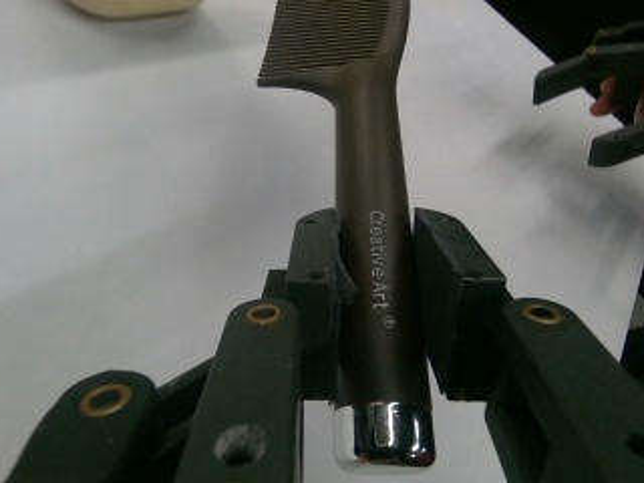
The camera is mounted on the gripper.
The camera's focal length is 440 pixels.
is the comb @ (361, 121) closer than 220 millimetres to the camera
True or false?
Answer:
True.
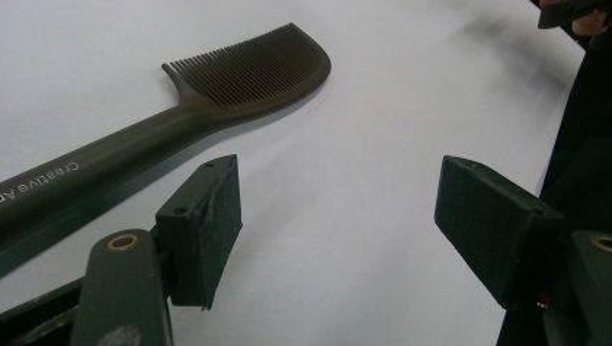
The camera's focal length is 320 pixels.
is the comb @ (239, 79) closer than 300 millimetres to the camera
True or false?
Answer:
True.
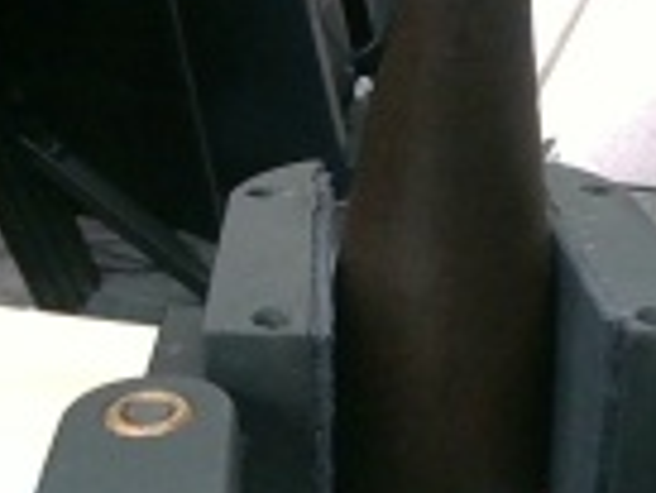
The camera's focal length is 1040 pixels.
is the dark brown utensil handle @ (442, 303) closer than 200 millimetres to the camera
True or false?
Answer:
True.
